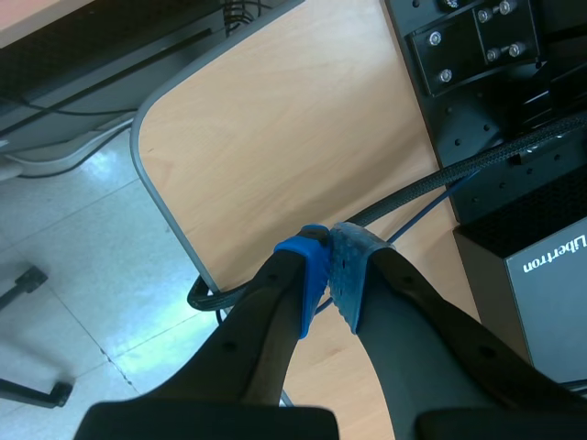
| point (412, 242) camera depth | 0.36 metres |
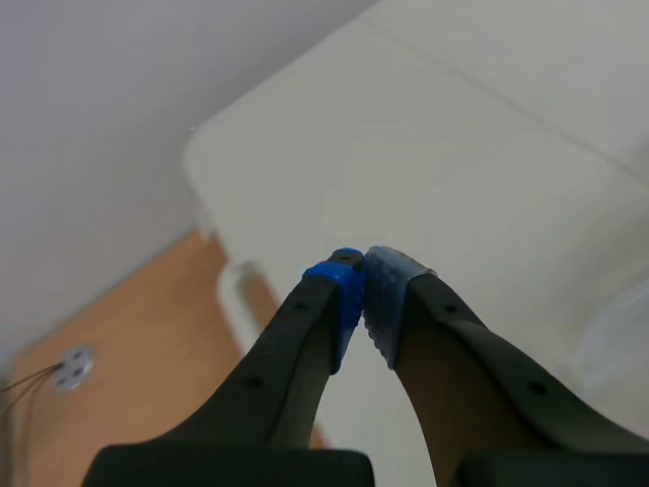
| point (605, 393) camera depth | 0.22 metres |
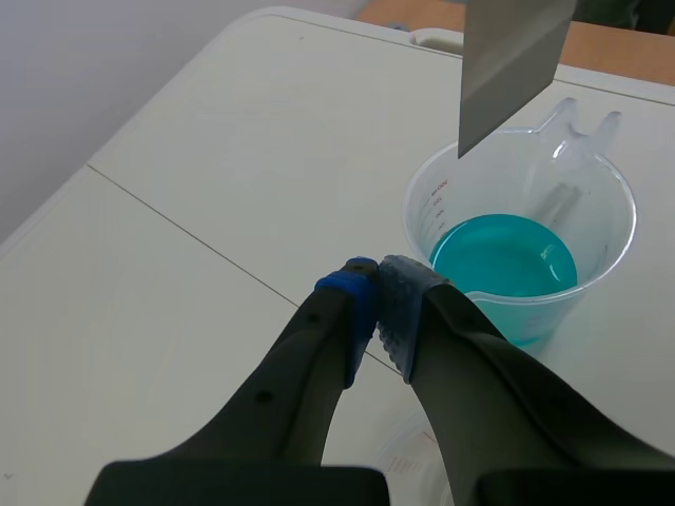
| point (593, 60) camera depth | 0.61 metres |
